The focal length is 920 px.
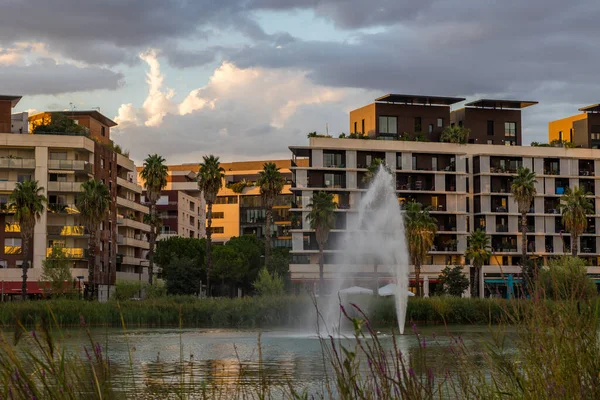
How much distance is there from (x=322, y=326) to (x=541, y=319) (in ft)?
179

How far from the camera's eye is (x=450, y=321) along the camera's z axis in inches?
2638

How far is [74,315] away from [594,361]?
55.0 m

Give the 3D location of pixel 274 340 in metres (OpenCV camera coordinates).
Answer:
(-1.36, 7.52, 49.25)

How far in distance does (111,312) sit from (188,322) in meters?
7.93

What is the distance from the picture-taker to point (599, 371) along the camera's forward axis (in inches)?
270

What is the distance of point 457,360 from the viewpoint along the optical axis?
6785mm

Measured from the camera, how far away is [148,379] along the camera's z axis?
26922mm

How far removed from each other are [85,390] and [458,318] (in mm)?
62519

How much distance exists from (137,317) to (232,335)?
13.1m

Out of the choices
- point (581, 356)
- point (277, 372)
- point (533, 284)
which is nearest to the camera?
point (581, 356)

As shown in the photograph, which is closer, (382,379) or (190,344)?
(382,379)

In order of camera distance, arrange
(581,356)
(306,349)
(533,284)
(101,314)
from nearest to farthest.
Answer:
1. (581,356)
2. (533,284)
3. (306,349)
4. (101,314)

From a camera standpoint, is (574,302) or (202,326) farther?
(202,326)

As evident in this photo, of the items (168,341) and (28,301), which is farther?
(28,301)

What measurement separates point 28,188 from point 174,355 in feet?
146

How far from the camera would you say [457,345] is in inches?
277

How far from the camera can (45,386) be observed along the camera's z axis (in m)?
5.09

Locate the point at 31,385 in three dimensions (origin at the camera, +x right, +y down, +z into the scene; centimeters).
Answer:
(-151, 105, 519)

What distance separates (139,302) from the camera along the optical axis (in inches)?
2601

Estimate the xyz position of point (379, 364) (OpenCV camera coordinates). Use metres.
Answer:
(0.47, 0.97, 5.41)

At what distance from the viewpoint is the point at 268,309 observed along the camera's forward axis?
6550cm

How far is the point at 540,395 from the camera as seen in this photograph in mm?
6602
